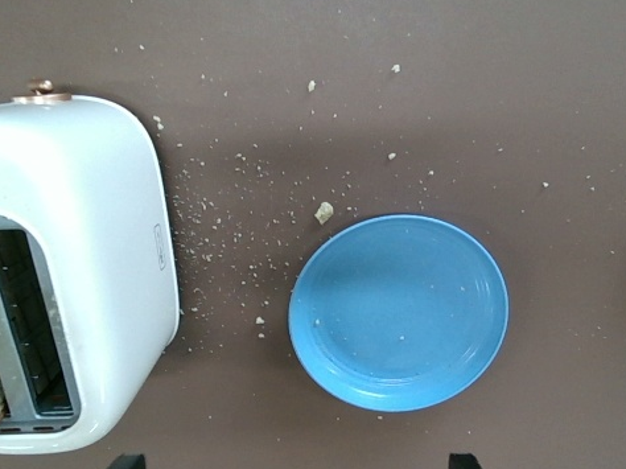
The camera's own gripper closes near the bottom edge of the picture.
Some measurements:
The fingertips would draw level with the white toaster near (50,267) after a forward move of 5.2 in.
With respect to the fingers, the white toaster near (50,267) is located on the left.
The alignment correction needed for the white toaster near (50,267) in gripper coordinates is 5.9 in left and 2.1 in up.
